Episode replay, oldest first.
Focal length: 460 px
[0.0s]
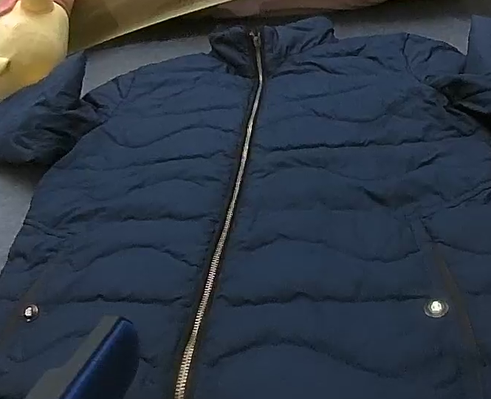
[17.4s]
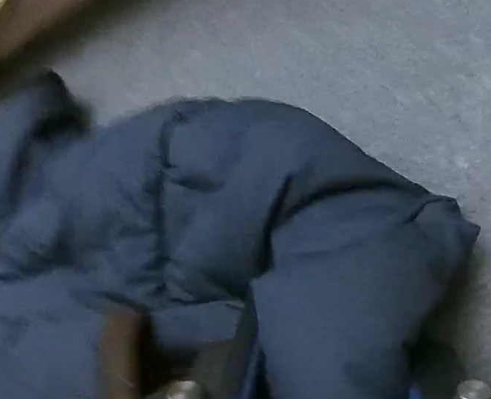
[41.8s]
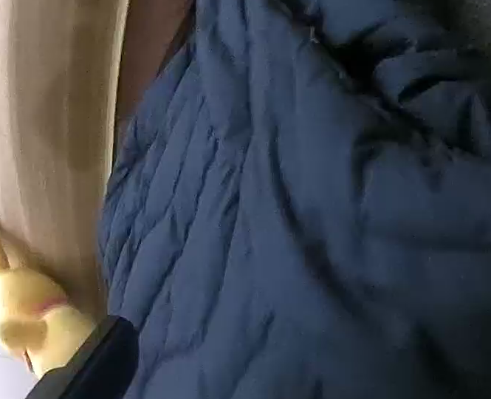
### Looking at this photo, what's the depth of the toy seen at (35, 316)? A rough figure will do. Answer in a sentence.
It's about 668 millimetres away.

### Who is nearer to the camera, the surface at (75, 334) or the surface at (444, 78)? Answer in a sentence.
The surface at (444, 78) is in front.

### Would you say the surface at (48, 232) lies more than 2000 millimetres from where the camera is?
no

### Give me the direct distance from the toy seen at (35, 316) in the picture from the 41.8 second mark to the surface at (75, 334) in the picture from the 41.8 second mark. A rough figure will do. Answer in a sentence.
That's roughly 78 millimetres.

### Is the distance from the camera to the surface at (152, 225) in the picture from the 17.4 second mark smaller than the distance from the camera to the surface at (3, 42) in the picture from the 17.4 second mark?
yes

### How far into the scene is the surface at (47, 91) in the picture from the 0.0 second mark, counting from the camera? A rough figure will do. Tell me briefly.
Estimated at 529 millimetres.

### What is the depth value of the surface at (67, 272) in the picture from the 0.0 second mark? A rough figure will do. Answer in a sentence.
I'd say 363 millimetres.

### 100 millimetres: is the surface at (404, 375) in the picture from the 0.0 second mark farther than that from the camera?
yes

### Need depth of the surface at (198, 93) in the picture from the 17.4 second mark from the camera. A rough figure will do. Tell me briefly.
Somewhere near 231 millimetres.

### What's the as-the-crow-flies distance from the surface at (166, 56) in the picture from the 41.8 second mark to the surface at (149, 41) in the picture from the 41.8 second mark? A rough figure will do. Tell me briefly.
Somewhere around 33 millimetres.

